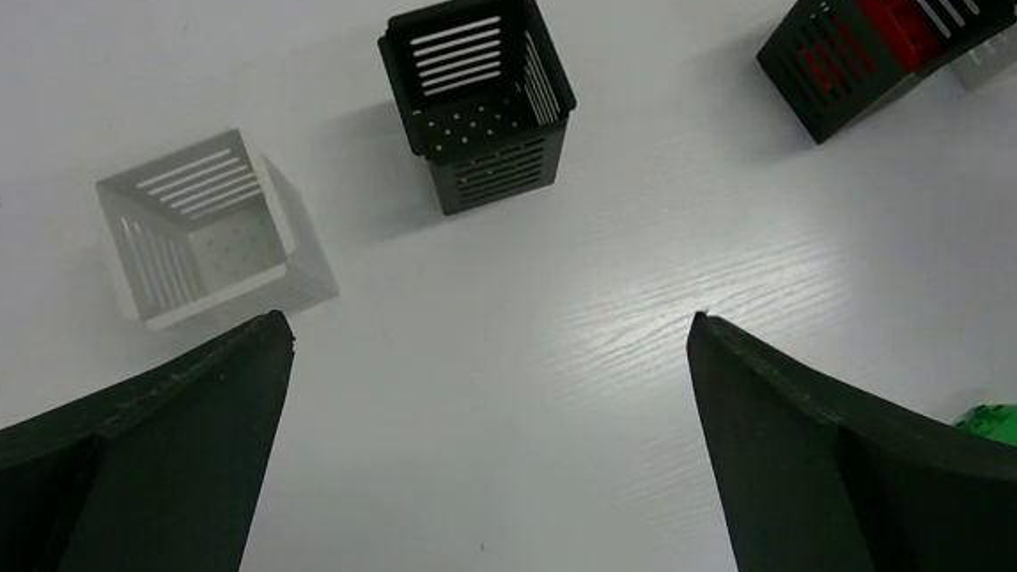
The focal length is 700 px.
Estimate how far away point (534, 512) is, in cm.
40.3
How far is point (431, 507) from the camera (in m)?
0.402
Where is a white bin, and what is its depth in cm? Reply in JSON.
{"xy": [215, 247], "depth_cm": 43.2}
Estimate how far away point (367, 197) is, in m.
0.445
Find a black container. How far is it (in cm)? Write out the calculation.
Location: (482, 91)
Edges: (454, 0), (514, 193)
Span in the image = √((514 - 454)² + (193 - 0)²) = 202 px
Physical span ≈ 11.9 cm
Depth = focal length × physical span / span in the image = 700 × 11.9 / 202 = 41.2 cm
